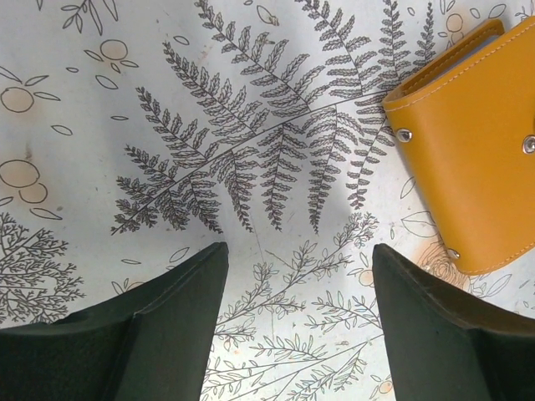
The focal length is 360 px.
Input: Suppose two grippers wait at opposite side edges of the image. Which one, left or right, has the longer reach to the round metal snap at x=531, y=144?
A) left
B) right
Output: A
Input: Which way, right or left, would I slide the gripper in a photo edit to move it away from the round metal snap?
A) right
B) left
Output: B
Input: If the image is split into two equal columns numbered 0 and 1 from the right, which holds the card holder at x=489, y=124, column 0 or column 1?
A) column 1
B) column 0
Output: B
